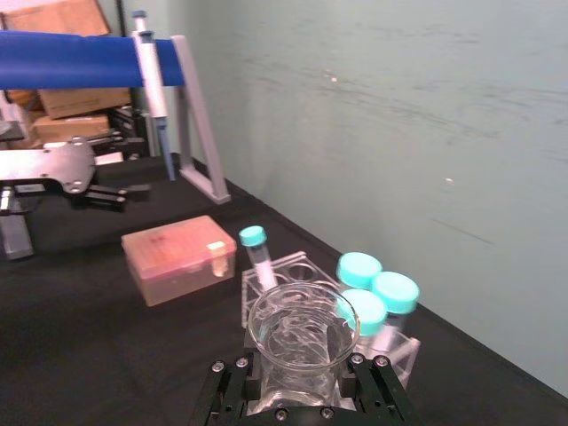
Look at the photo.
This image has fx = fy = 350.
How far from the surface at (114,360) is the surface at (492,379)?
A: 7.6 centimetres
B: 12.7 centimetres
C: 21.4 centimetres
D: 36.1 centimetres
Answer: D
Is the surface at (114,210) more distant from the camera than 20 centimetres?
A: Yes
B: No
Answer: A
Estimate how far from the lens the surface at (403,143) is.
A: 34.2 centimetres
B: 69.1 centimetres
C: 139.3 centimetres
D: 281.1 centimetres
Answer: B
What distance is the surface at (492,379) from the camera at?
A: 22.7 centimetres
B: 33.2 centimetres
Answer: B
